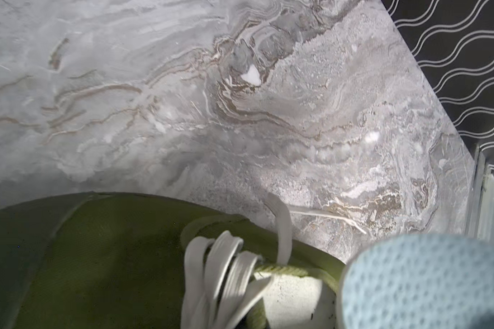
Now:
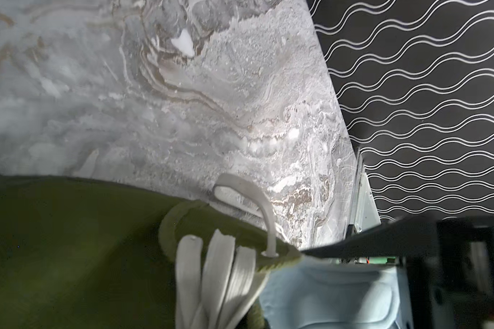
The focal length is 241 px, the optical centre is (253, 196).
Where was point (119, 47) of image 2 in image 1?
[202, 91]
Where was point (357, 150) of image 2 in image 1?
[474, 147]
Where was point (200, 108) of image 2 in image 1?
[267, 126]
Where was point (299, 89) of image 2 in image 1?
[376, 91]
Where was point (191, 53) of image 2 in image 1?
[258, 82]
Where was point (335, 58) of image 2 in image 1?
[428, 49]
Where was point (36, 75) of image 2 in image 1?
[152, 120]
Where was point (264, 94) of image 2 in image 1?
[332, 103]
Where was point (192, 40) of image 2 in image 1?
[258, 71]
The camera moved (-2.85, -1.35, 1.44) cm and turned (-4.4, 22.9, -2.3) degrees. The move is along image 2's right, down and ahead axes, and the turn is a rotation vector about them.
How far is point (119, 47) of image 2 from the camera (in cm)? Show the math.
In image 1: (202, 91)
Lens distortion: small, but non-square pixels can throw off triangulation
Depth by eye: about 14.2 cm
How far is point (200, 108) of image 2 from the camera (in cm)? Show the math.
In image 1: (267, 126)
Lens distortion: small, but non-square pixels can throw off triangulation
Depth by eye: about 18.8 cm
